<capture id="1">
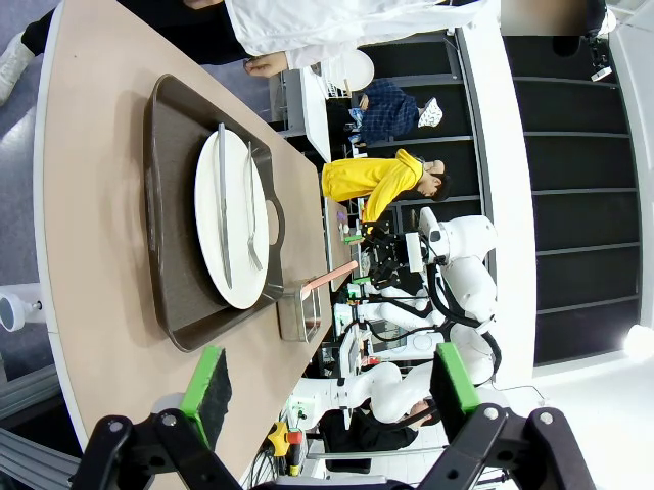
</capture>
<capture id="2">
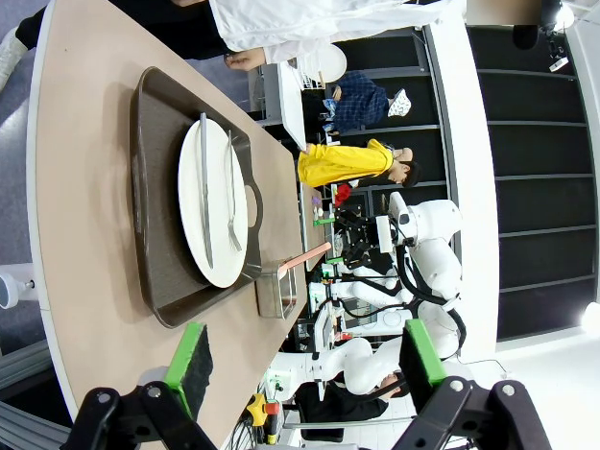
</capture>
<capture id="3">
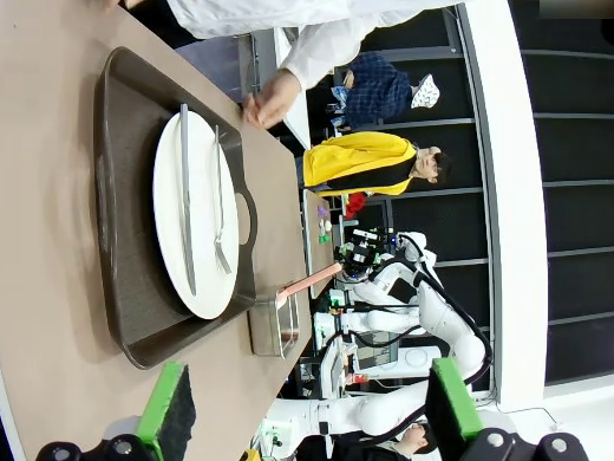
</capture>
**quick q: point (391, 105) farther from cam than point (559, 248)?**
No

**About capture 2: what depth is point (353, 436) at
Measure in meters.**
Roughly 3.02 meters.

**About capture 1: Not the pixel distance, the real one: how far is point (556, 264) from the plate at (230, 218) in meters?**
About 4.78 meters, straight-line.

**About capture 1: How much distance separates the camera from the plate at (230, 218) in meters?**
About 0.51 meters.

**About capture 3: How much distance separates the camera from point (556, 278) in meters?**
About 4.19 meters.

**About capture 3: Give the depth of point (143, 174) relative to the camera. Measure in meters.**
It's 0.41 meters away.

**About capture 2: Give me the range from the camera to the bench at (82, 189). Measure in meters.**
I'd say 0.26 meters.

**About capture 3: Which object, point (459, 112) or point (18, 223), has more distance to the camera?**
Point (459, 112) is farther.

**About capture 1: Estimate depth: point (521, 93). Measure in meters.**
Estimated at 4.11 meters.

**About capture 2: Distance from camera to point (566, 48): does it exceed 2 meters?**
Yes

